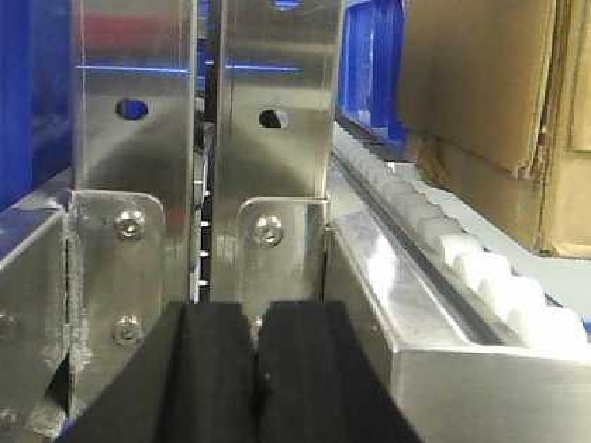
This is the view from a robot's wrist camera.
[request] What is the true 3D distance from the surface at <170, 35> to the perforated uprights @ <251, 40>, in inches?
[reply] About 1.3in apart.
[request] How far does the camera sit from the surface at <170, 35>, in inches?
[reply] Its depth is about 9.9in.
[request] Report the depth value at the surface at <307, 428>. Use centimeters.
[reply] Around 7.6cm.
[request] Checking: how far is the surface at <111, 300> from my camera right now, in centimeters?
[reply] Roughly 28.3cm from the viewpoint.
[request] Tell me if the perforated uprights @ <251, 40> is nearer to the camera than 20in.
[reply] Yes
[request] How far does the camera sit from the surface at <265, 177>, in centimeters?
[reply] 28.4cm from the camera.
